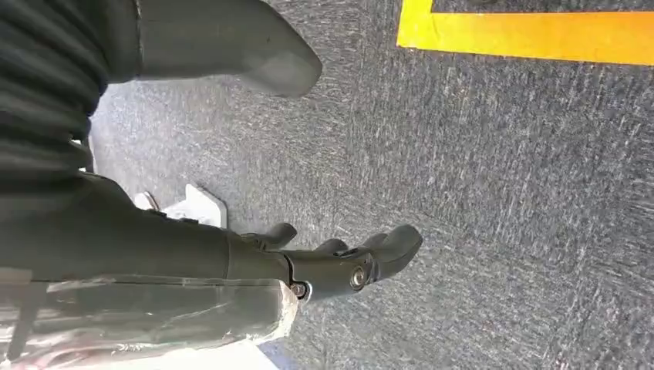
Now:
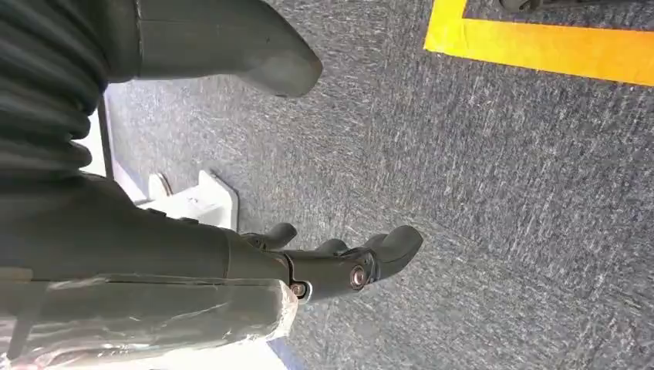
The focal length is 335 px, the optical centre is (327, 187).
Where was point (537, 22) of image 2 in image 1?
[501, 11]
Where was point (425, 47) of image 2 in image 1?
[398, 43]
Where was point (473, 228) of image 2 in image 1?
[458, 215]
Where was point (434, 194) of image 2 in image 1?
[418, 185]
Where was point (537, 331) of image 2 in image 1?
[528, 311]
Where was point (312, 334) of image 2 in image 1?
[309, 339]
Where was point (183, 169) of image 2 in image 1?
[170, 186]
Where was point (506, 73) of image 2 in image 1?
[476, 62]
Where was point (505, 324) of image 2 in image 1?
[497, 307]
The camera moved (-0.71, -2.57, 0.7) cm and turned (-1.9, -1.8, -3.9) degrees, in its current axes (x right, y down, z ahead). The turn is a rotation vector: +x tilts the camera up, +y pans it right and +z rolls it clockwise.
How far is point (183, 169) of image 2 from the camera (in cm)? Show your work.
In image 1: (170, 186)
Lens distortion: small
With the camera's turn undone = (170, 186) rotated by (1.9, 1.8, 3.9) degrees = (183, 165)
Parallax in y = 165 - 169 = -4 px, too small to triangulate
Depth ≈ 154.6 cm
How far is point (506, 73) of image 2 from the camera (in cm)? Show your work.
In image 1: (476, 62)
Lens distortion: small
With the camera's turn undone = (476, 62) rotated by (1.9, 1.8, 3.9) degrees = (500, 58)
Parallax in y = 58 - 73 = -15 px
Pixels from centre = 58 - 187 = -129 px
Depth = (focal length * move down - pixels from centre * move ahead) / parallax = (335 * (-2.57) - (-129) * 0.7) / (-15) = (-860.95 - (-90.3)) / (-15) = -770.65 / (-15) = 51.4 cm
